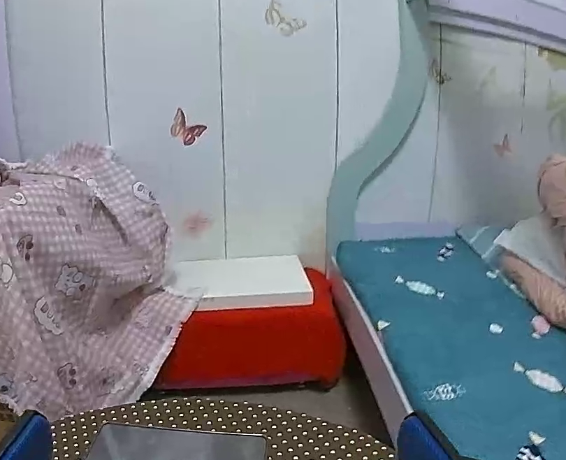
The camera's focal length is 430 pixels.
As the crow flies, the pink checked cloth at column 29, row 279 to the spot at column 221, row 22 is 1.03 m.
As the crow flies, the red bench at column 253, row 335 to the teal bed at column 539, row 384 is 0.86 m.
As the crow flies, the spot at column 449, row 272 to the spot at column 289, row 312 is 0.57 m.
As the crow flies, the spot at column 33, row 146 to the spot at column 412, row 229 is 1.46 m.
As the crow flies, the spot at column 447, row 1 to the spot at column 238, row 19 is 0.75 m.
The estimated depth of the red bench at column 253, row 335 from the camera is 1.32 m.
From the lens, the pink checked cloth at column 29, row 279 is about 0.77 m away.
